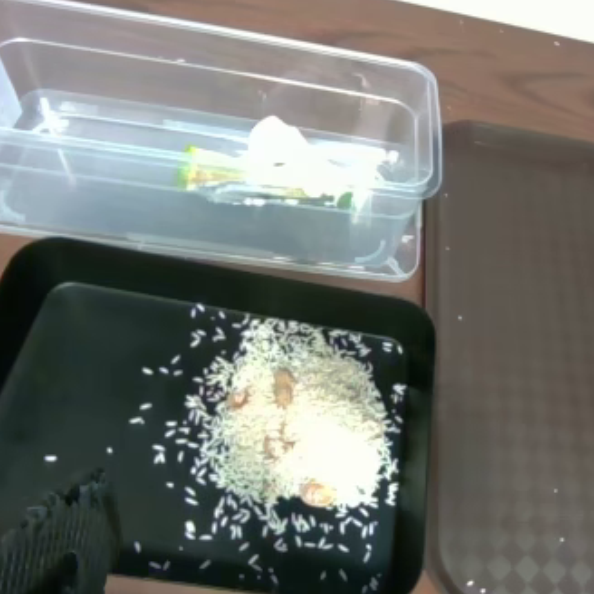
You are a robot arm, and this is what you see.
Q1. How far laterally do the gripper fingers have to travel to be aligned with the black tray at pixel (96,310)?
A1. 192 millimeters to the left

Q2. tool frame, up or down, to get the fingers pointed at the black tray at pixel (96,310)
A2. down

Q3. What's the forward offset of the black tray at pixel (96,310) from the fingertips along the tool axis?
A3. 273 millimeters

